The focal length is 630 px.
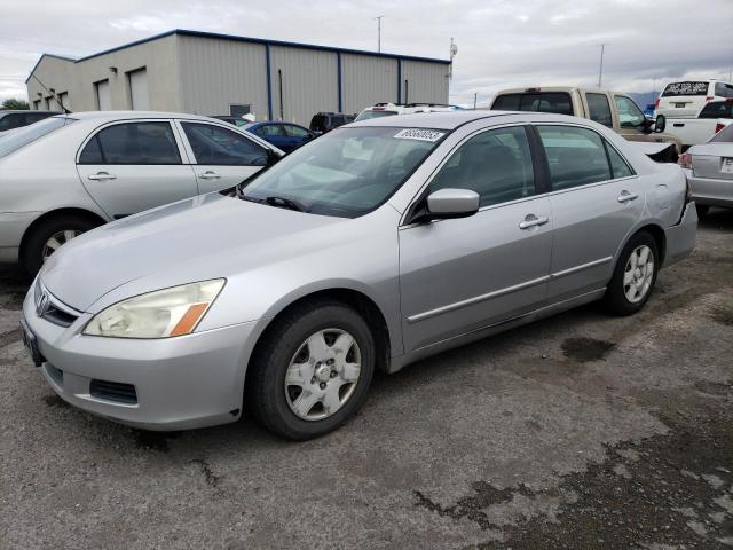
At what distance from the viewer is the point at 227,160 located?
5.95 m

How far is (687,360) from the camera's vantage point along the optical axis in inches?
155

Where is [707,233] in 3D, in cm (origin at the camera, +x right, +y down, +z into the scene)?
(427, -52, 783)

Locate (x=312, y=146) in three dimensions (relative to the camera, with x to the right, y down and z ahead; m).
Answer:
(-0.36, -0.86, 4.16)

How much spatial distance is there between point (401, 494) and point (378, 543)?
12.3 inches

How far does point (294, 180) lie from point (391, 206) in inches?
34.2

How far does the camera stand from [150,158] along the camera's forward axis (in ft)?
18.3

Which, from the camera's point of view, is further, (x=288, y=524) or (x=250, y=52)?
(x=250, y=52)

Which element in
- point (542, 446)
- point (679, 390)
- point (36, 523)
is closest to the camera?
point (36, 523)

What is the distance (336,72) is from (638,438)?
99.3 feet

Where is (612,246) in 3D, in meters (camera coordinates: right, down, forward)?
(1.67, -0.19, 4.25)

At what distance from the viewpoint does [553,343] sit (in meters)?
4.21

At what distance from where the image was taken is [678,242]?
15.9ft

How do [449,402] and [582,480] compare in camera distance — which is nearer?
[582,480]

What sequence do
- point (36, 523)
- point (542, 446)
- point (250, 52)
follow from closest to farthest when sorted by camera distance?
1. point (36, 523)
2. point (542, 446)
3. point (250, 52)

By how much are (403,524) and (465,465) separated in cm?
50

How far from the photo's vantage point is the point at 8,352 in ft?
13.1

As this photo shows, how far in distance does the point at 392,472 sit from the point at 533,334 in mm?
2030

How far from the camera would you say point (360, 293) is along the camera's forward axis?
9.87ft

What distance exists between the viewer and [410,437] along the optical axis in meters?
3.00

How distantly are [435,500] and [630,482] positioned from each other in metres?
0.84

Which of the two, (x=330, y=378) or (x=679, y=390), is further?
(x=679, y=390)

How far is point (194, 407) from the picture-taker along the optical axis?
259 centimetres
